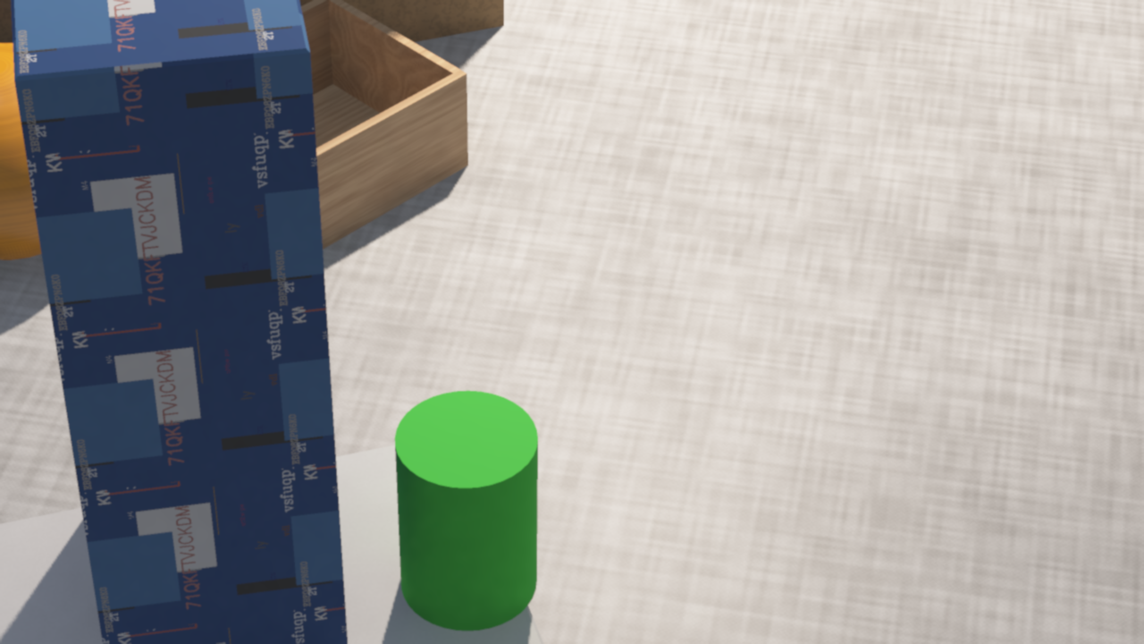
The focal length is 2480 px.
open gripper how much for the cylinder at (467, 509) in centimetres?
Around 3.7 centimeters
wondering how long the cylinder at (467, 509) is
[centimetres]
Around 6.6 centimeters
